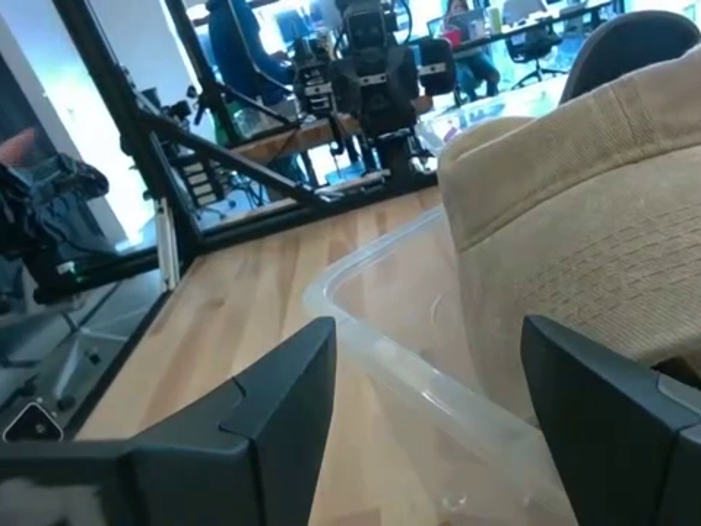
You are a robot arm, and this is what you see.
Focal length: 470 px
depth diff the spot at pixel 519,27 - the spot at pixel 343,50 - 2.86 m.
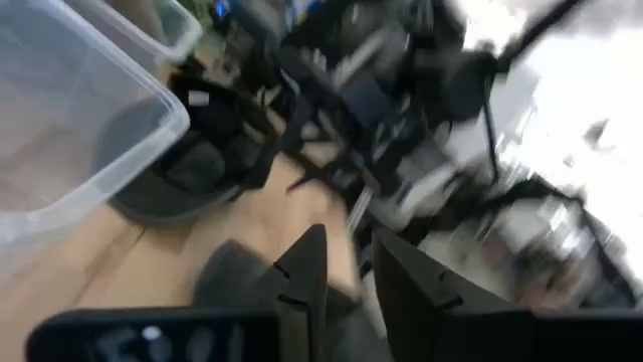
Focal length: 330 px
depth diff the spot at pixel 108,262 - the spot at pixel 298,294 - 0.20 m.
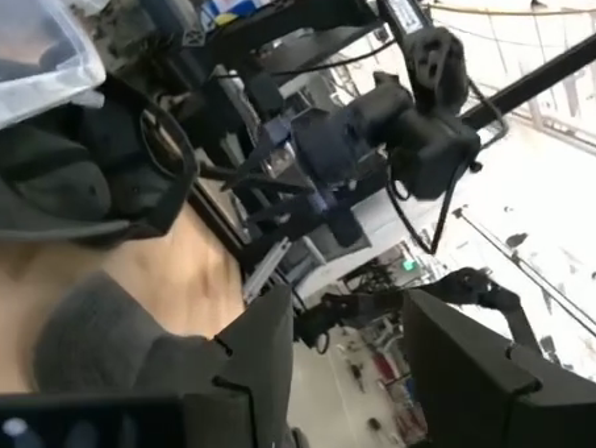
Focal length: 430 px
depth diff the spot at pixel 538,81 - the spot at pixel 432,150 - 0.37 m.
